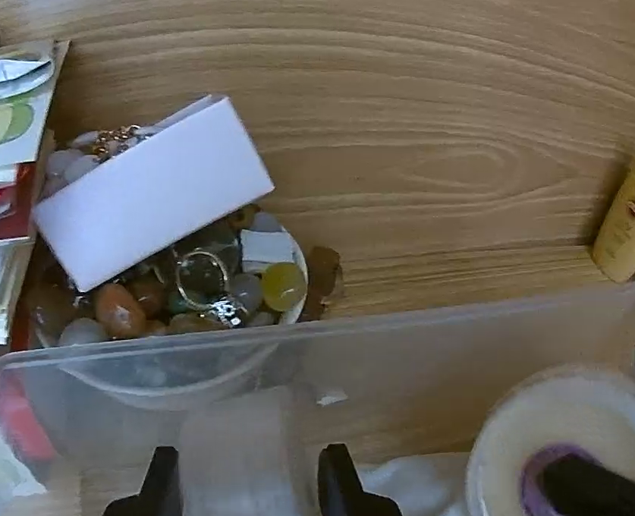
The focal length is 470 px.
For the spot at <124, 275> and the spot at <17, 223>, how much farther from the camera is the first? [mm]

47

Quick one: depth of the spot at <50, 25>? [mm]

146

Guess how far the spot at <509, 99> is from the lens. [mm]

236

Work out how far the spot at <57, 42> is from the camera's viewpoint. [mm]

149

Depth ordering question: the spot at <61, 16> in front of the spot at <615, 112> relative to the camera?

Yes.

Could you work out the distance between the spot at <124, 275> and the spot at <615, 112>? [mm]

313

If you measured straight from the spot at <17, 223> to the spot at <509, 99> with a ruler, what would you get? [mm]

241

